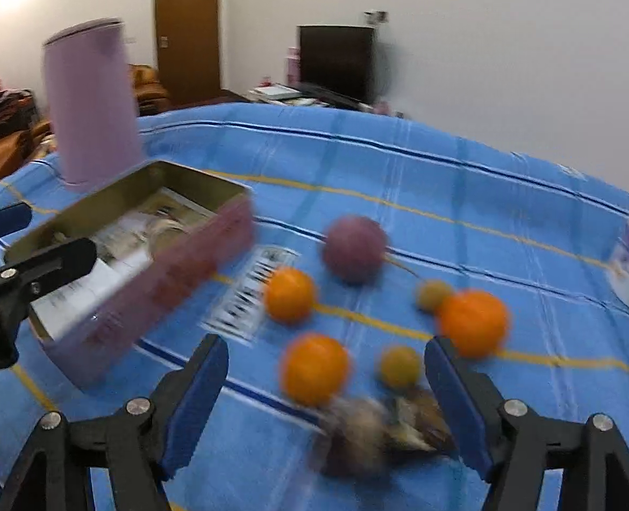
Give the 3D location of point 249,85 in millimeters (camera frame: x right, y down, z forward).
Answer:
(-734, -1889, 3285)

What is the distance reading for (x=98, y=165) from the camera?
0.365 meters

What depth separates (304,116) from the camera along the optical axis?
0.405m

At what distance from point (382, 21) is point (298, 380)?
1933 mm

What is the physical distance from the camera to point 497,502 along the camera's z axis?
0.135 feet

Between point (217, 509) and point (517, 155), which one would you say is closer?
point (217, 509)

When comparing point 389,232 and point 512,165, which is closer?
point 389,232

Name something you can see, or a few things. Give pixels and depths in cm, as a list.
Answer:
- blue cloth [563,270]: 25.9 cm
- oranges [315,369]: 15.6 cm

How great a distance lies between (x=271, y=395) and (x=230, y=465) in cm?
4.7

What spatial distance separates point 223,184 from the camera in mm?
281

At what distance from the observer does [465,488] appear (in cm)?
12.4

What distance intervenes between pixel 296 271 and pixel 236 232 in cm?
7.2

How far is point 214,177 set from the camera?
28.2cm

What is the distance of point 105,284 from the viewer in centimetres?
23.5

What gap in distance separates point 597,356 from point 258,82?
3538 millimetres

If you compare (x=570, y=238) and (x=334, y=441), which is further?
(x=570, y=238)

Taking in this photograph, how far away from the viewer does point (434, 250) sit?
27.8 centimetres

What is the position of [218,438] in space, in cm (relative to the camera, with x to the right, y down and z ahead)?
(-5.1, 9.6, 14.9)
